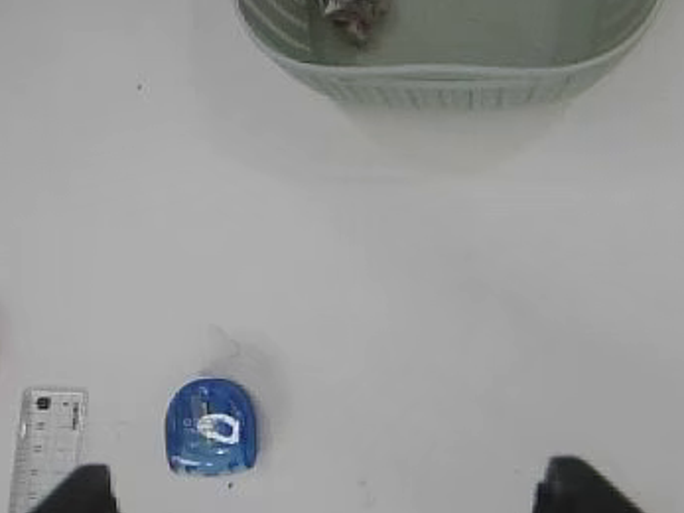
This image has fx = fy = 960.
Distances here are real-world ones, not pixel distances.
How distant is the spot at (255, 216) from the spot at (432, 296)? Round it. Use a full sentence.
The distance from the spot at (432, 296) to the spot at (255, 216) is 0.09 m.

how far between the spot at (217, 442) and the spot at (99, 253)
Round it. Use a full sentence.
As the crow flies, the spot at (217, 442) to the spot at (99, 253) is 0.10 m.

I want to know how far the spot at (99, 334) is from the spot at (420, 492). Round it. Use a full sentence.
A string stretched from the spot at (99, 334) to the spot at (420, 492) would measure 0.16 m.

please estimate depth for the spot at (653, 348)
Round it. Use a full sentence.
The camera sees the spot at (653, 348) at a depth of 0.39 m.

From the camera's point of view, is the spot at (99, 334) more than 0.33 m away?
Yes.

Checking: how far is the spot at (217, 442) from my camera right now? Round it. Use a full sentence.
In this image, the depth of the spot at (217, 442) is roughly 0.40 m.

